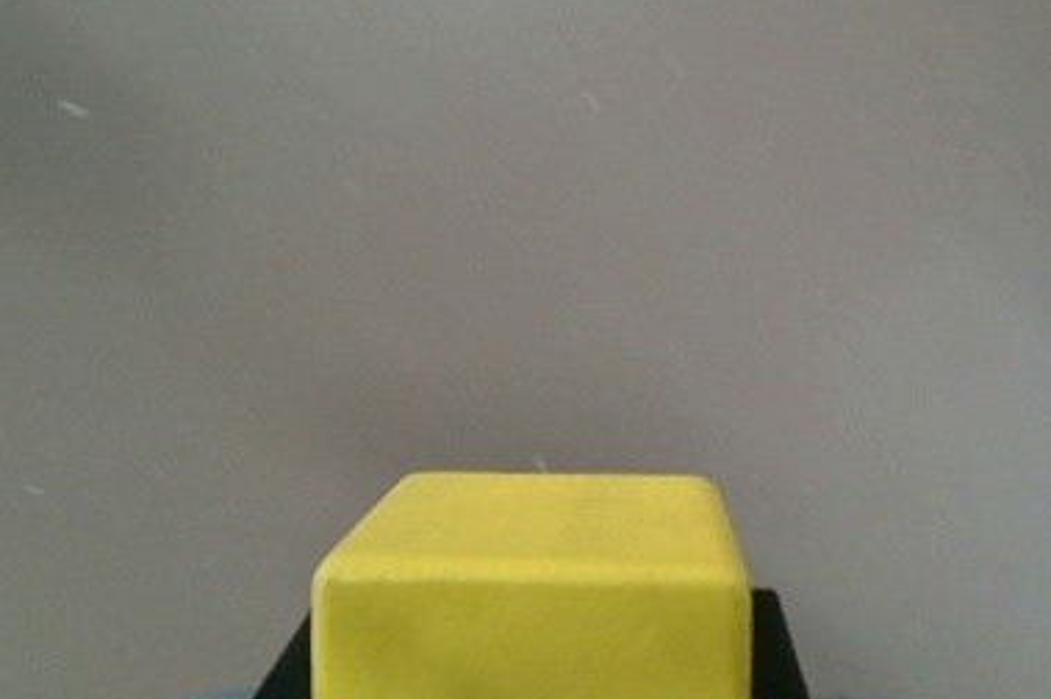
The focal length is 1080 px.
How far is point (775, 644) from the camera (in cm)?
13.7
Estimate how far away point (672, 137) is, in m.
0.416
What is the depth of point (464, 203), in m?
0.412
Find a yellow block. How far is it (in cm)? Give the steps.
Pixel: (531, 639)
Edges: (314, 696), (747, 696)
Apparent span = 747 − 314 = 433 px
Real span ≈ 4.9 cm
Distance from the camera = focal length × real span ÷ apparent span = 1080 × 4.9 ÷ 433 = 12.2 cm
